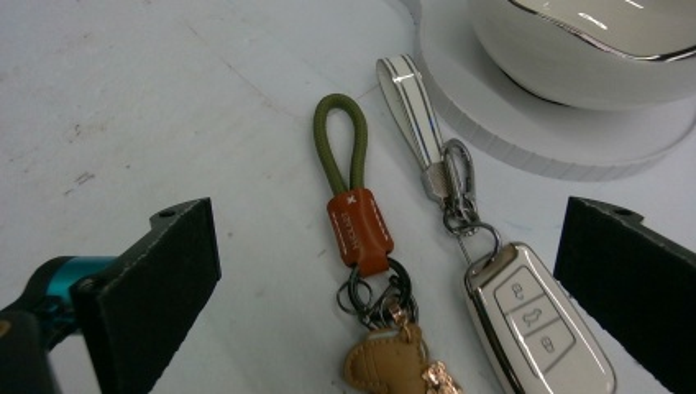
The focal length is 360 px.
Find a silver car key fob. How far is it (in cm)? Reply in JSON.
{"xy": [547, 357], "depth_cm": 13.4}
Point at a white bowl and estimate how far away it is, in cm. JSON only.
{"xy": [598, 53], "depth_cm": 13.6}
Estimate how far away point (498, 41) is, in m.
0.168
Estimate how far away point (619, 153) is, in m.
0.181
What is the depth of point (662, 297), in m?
0.068
